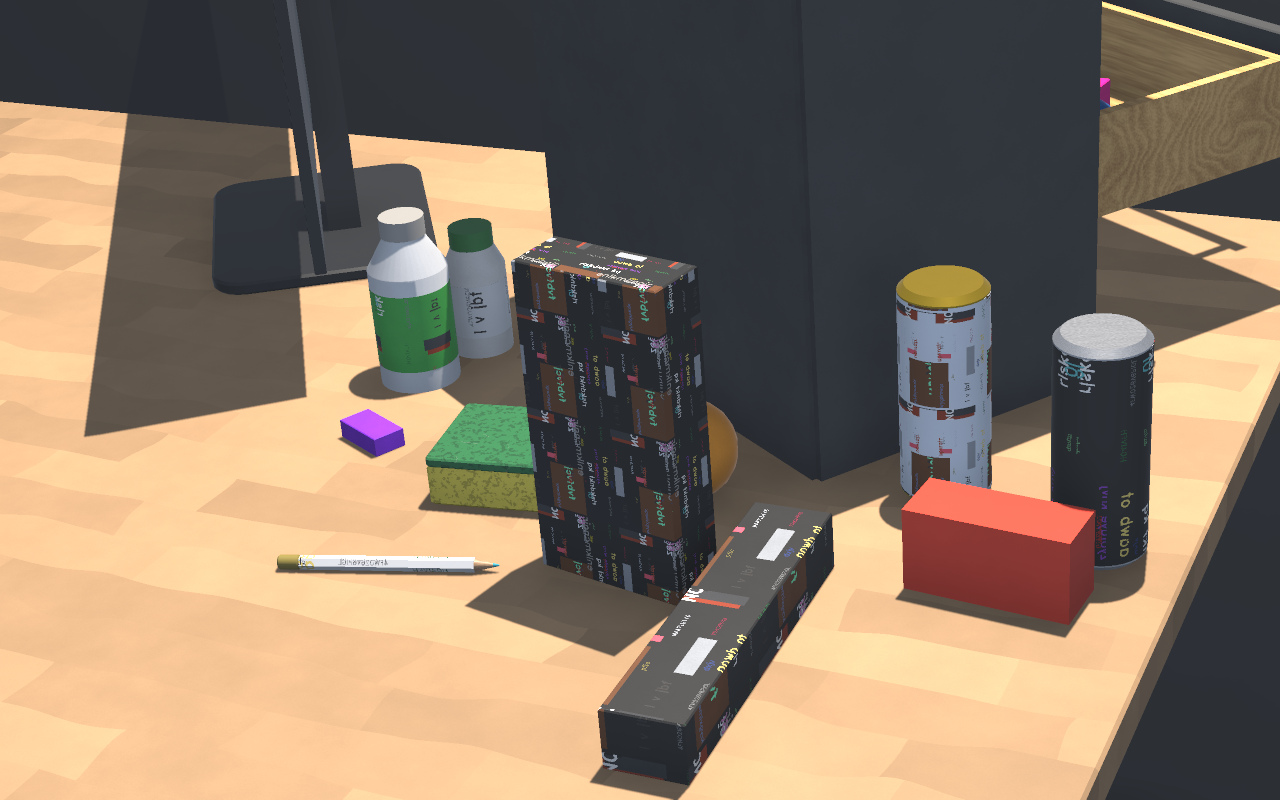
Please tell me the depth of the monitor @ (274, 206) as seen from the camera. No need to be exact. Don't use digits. One hundred seventy-eight centimetres
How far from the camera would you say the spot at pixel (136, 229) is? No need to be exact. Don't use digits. One hundred seventy-eight centimetres
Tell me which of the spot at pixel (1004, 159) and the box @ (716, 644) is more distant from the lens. The spot at pixel (1004, 159)
